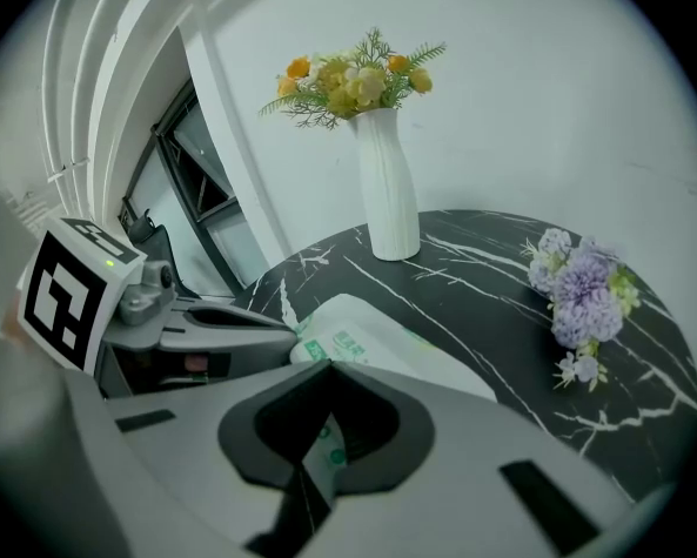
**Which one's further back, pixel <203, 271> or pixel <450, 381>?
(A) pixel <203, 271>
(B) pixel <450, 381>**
A

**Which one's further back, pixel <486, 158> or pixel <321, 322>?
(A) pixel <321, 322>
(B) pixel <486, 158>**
B

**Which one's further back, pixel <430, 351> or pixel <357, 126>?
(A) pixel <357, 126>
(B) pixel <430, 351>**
A

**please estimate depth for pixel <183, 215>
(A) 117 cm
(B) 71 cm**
A

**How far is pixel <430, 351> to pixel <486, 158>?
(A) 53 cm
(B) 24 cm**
A

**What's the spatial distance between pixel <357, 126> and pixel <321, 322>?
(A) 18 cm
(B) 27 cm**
B

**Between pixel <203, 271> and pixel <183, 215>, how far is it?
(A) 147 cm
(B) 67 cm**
B

